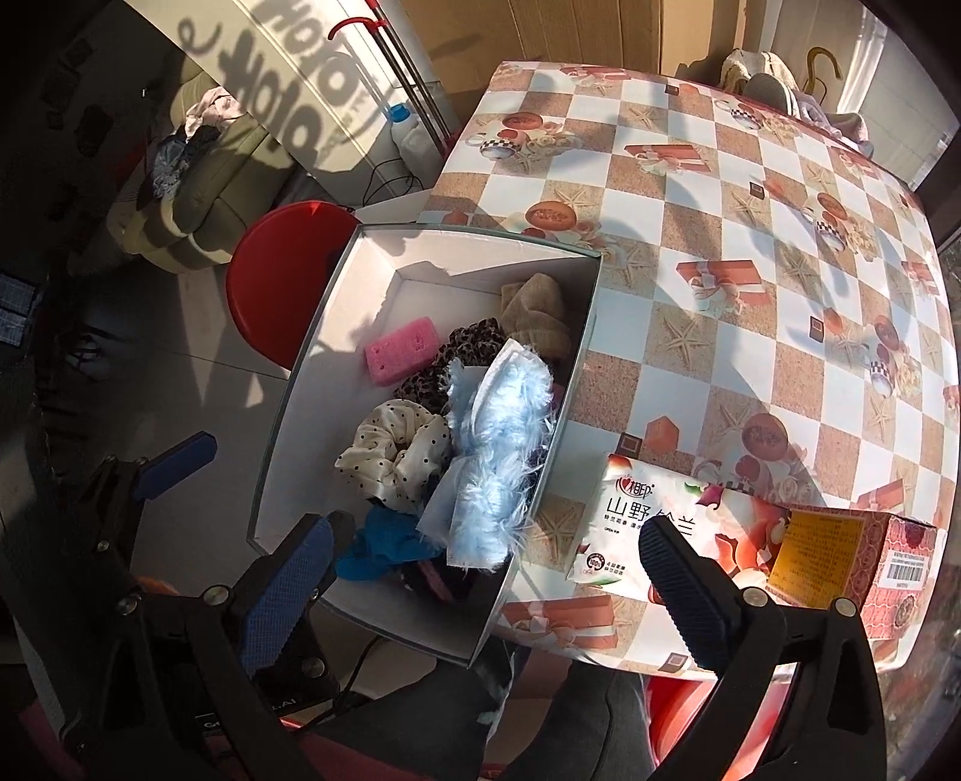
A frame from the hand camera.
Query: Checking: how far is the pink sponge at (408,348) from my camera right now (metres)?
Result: 0.328 metres
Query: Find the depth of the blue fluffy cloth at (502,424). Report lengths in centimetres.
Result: 21.2 centimetres
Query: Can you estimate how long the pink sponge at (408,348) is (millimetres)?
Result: 72 millimetres
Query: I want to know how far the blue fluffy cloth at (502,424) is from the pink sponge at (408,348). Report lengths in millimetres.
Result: 154 millimetres
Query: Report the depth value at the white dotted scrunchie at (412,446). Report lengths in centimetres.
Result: 23.6 centimetres
